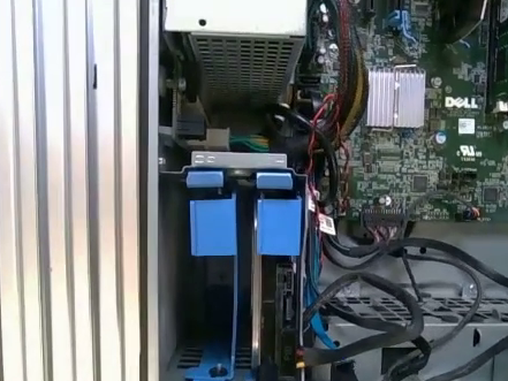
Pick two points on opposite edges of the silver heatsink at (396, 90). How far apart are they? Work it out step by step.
Actual span ≈ 4.4 cm
Opposite edges: (396, 68), (396, 127)
Apparent span = 127 - 68 = 59 px
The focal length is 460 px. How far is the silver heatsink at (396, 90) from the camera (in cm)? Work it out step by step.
Depth = focal length × actual span / apparent span = 460 × 4.4 / 59 = 34.3 cm
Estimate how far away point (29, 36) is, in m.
0.336
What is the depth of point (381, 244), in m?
0.354
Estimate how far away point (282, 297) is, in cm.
22.5
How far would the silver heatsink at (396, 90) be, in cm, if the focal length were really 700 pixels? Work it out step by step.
Depth = focal length × actual span / apparent span = 700 × 4.4 / 59 = 52.2 cm
